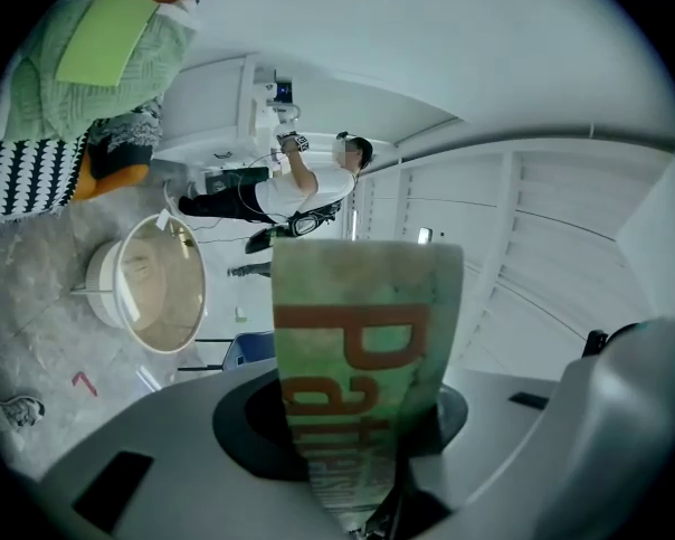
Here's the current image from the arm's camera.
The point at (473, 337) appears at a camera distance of 5.3 ft.
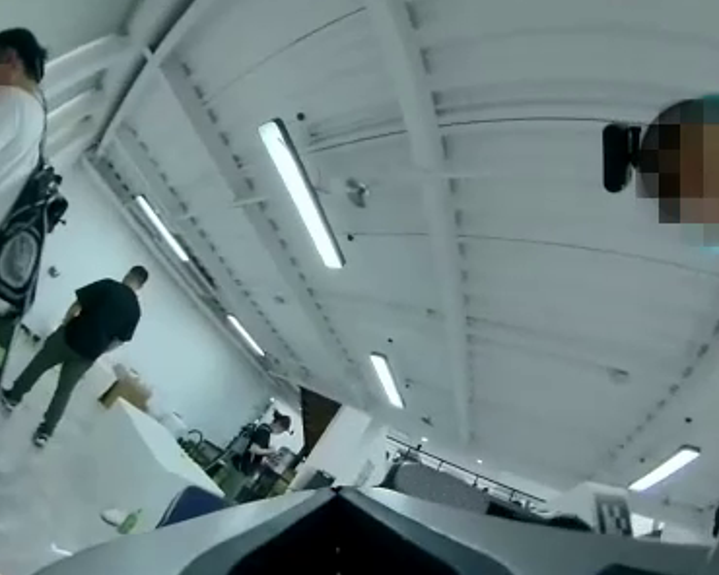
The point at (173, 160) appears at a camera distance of 10.0 ft.
